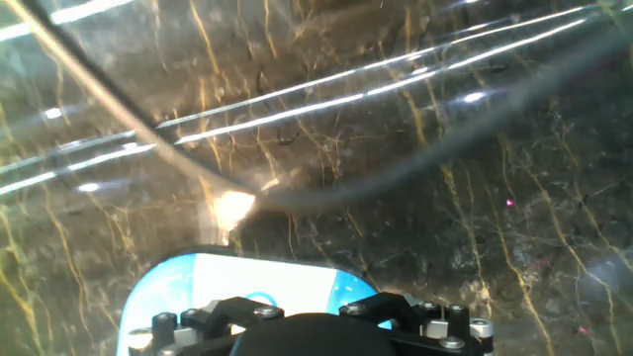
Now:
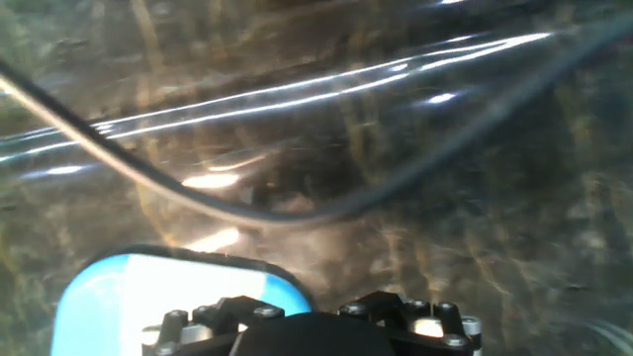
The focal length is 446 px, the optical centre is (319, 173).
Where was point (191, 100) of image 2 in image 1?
[250, 95]
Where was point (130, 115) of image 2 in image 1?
[193, 114]
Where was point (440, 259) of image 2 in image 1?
[528, 250]
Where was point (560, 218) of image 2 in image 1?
out of view
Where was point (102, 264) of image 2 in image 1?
[167, 265]
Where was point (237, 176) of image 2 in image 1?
[300, 166]
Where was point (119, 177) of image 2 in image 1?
[182, 175]
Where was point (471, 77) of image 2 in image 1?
[536, 53]
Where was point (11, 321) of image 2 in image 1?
[74, 332]
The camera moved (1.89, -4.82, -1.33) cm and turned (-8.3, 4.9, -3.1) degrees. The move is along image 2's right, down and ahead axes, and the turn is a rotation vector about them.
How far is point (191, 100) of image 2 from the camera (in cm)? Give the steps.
Match in image 1: (250, 95)
Lens distortion: small
Without the rotation = (250, 95) rotated by (8.3, -4.9, 3.1) degrees = (213, 19)
Shift in y = 19 - 100 = -81 px
Pixels from centre = 19 - 173 = -154 px
Depth = (focal length · move down - pixels from centre · move ahead) / shift = (446 · (-4.82) - (-154) · (-1.33)) / (-81) = (-2149.72 - 204.82) / (-81) = -2354.54 / (-81) = 29.1 cm
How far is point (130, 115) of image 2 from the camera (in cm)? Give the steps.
Match in image 1: (193, 114)
Lens distortion: small
Without the rotation = (193, 114) rotated by (8.3, -4.9, 3.1) degrees = (151, 35)
Shift in y = 35 - 115 = -80 px
Pixels from centre = 35 - 173 = -138 px
Depth = (focal length · move down - pixels from centre · move ahead) / shift = (446 · (-4.82) - (-138) · (-1.33)) / (-80) = (-2149.72 - 183.54) / (-80) = -2333.26 / (-80) = 29.2 cm
